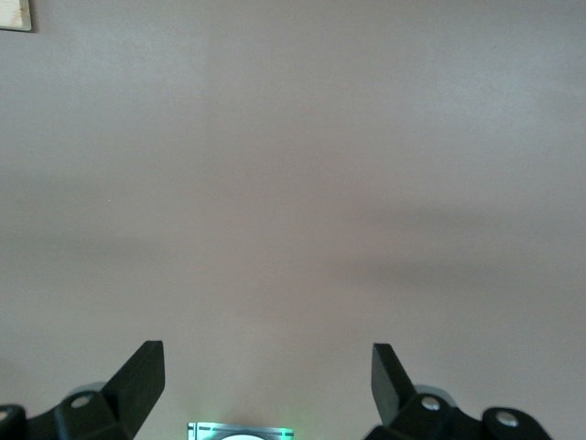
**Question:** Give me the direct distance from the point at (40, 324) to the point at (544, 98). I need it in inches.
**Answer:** 33.7 inches

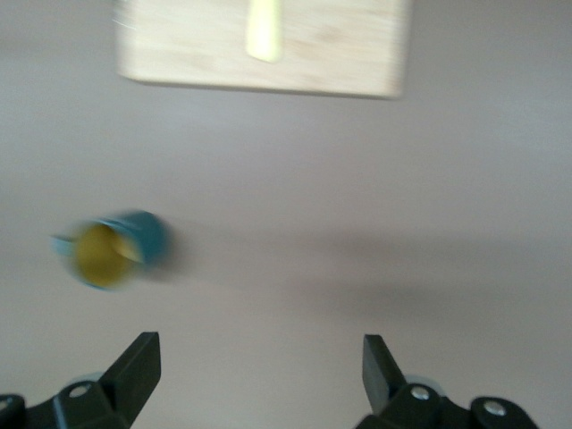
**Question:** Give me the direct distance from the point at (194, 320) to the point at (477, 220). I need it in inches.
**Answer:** 16.3 inches

